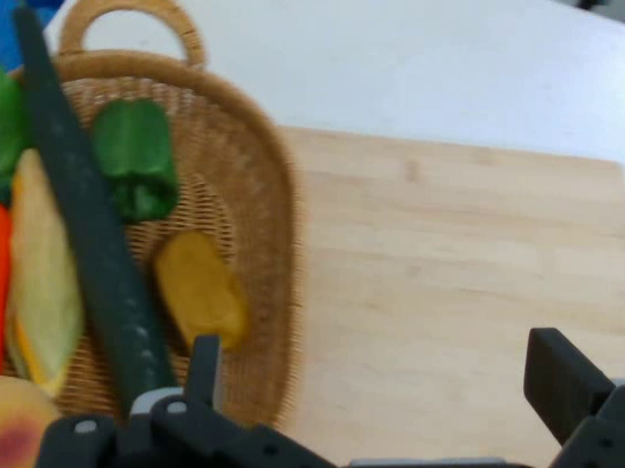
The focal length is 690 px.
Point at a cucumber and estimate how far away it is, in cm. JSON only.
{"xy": [120, 308], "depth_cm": 44.3}
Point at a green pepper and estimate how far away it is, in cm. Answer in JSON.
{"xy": [130, 131], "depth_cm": 50.6}
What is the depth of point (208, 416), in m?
0.134
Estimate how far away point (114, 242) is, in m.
0.455
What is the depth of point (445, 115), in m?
0.638
